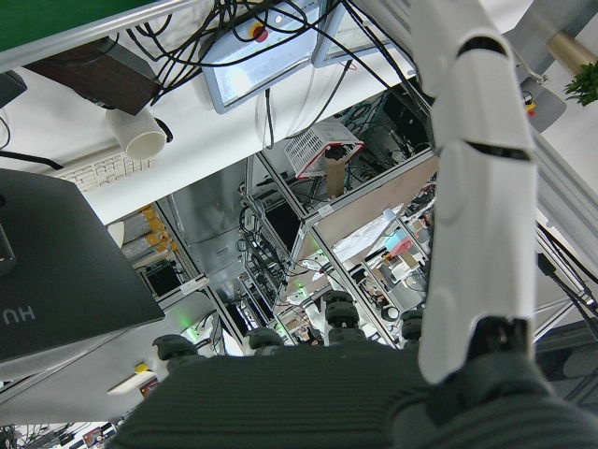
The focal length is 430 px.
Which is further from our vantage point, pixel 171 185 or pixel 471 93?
pixel 171 185

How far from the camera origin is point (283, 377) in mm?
180

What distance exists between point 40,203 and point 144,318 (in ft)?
0.809

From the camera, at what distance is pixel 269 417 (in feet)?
0.510

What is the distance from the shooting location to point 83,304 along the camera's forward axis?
60.1 centimetres

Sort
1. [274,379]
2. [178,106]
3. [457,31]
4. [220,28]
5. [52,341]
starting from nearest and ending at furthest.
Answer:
[274,379] < [457,31] < [52,341] < [220,28] < [178,106]

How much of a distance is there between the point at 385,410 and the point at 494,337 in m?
0.047

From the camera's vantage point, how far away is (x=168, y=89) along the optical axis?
0.821m

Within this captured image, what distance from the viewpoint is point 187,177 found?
1200 mm

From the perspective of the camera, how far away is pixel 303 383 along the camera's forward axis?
6.96 inches

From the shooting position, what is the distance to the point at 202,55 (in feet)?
2.771

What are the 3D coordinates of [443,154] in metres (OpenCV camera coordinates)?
(0.065, -0.033, 0.197)

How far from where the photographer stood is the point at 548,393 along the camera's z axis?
13.8 cm

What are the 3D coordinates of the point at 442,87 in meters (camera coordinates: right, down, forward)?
(0.069, -0.068, 0.212)

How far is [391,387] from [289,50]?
91.0cm

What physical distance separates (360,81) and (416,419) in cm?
128.2

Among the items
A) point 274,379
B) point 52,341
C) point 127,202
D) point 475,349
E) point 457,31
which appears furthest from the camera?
point 127,202

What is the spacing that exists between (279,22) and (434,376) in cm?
82.9

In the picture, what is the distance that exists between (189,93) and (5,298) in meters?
0.567

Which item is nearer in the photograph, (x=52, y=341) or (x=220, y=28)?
(x=52, y=341)

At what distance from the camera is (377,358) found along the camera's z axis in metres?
0.197

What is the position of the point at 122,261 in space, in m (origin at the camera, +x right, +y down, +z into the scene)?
(-0.300, 0.057, 0.734)

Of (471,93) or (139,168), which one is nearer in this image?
(471,93)
